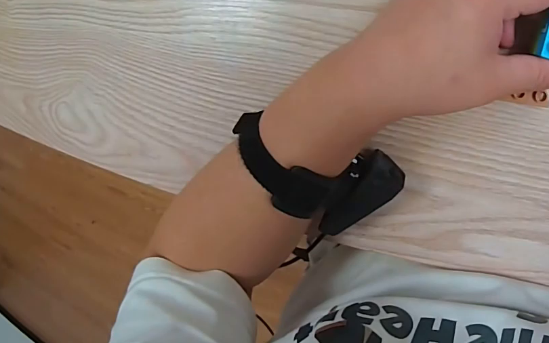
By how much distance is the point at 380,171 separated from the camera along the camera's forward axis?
0.265m

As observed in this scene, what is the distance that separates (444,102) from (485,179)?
10.7cm

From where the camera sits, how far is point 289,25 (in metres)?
0.296

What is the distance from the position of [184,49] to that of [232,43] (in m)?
0.047

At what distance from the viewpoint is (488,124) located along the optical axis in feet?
0.860

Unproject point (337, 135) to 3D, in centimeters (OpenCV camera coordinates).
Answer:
(3.4, -2.0, 22.6)

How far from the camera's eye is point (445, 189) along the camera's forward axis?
29.0cm

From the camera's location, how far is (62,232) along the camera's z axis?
1.723 meters

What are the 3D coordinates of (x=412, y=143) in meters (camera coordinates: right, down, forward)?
(0.099, -0.020, 0.288)

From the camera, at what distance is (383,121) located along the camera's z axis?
0.216 meters

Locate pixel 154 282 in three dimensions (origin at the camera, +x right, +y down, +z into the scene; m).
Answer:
(-0.087, 0.080, 0.287)

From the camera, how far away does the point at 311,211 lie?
0.873 ft

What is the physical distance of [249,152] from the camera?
10.23 inches

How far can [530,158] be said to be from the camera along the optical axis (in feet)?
0.843
